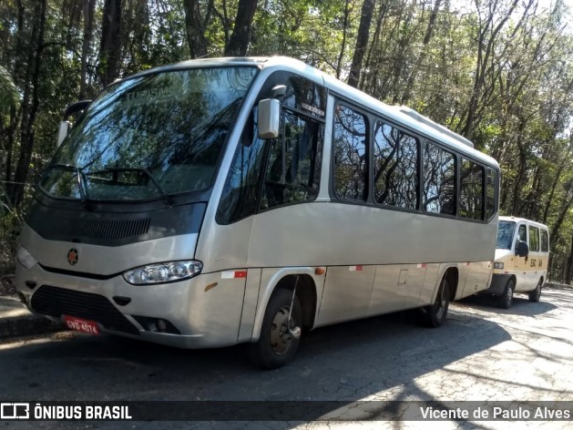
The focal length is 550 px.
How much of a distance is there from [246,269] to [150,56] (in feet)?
24.0

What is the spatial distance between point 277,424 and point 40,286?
242 cm

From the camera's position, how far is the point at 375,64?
1588cm

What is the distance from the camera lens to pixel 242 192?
4.78 m

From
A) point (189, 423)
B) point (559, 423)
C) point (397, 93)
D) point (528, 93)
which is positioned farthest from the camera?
point (528, 93)

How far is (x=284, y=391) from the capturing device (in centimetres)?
499

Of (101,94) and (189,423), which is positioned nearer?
(189,423)

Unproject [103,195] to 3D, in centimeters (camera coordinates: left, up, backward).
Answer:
(161, 17, -479)

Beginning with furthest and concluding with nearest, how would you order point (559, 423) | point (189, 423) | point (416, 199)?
point (416, 199) → point (559, 423) → point (189, 423)

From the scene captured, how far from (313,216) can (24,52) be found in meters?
7.41

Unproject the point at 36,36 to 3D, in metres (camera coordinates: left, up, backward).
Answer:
(4.60, 3.28, -10.07)

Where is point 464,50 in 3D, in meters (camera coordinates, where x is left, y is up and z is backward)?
(-6.49, 6.01, -20.00)

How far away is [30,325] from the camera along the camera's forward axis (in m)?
5.93

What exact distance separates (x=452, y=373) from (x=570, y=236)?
154 feet

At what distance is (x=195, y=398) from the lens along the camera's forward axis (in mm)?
4584

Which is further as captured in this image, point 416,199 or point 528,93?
point 528,93

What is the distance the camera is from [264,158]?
16.4 feet

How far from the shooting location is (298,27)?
671 inches

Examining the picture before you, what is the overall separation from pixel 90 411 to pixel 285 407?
1.56m

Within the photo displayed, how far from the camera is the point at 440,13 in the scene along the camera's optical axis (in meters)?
18.5

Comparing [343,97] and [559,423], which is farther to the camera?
[343,97]

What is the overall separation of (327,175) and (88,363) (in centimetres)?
307

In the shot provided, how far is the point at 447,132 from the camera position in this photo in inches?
380
